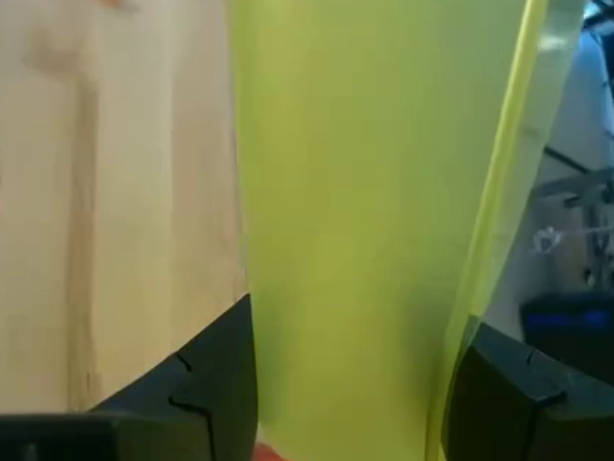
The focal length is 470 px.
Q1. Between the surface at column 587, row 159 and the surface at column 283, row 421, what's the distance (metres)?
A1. About 3.393 m

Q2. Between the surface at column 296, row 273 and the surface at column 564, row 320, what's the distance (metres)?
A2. About 2.341 m

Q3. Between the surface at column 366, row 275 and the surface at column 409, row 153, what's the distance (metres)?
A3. About 0.023 m

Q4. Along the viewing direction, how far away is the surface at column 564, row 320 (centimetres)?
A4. About 208.9 cm

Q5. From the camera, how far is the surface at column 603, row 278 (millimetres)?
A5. About 2341 mm

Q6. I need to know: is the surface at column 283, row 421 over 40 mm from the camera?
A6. Yes

